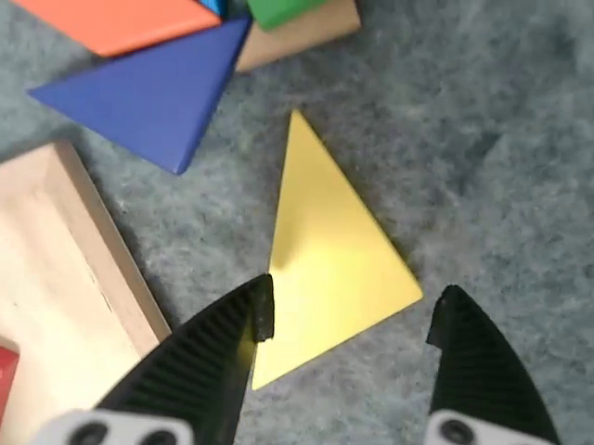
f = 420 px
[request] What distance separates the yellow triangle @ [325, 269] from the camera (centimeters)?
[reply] 13.6
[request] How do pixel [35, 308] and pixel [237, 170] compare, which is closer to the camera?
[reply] pixel [237, 170]
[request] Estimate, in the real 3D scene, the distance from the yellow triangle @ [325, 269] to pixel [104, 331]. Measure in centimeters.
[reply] 8.5
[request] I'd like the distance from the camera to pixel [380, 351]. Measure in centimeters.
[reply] 14.8
